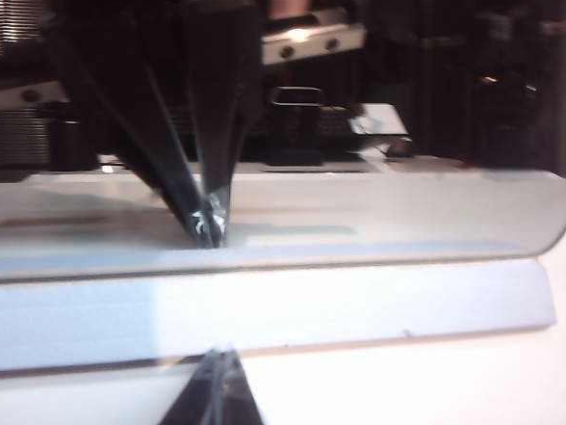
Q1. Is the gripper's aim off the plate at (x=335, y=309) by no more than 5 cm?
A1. yes

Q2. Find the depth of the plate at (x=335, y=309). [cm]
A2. 11.8

